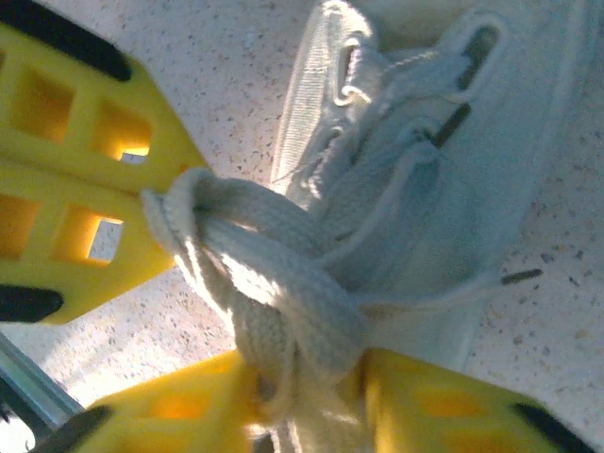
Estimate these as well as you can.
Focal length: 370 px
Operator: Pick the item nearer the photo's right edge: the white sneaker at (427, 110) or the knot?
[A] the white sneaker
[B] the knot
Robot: A
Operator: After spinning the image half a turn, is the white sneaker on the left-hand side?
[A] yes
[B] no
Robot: A
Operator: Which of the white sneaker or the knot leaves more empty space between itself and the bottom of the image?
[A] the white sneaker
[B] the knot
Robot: A
